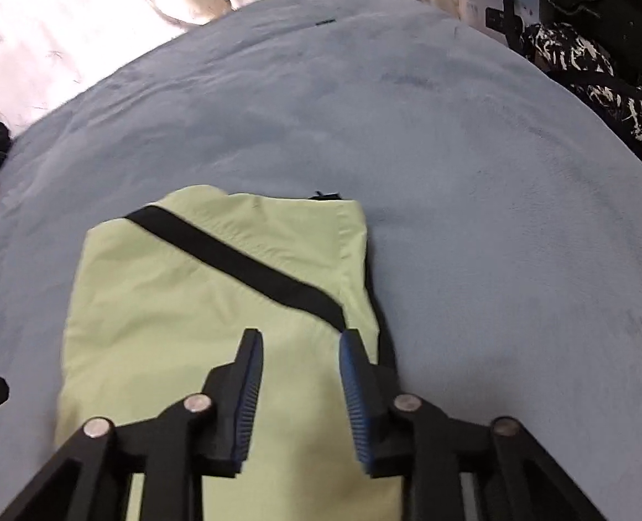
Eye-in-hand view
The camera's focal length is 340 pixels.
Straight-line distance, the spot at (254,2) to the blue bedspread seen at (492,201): 0.90 m.
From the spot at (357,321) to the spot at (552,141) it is 0.28 m.
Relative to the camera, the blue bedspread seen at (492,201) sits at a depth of 0.26 m.
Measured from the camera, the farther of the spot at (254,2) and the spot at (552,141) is the spot at (254,2).
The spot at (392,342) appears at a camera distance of 0.22 m.
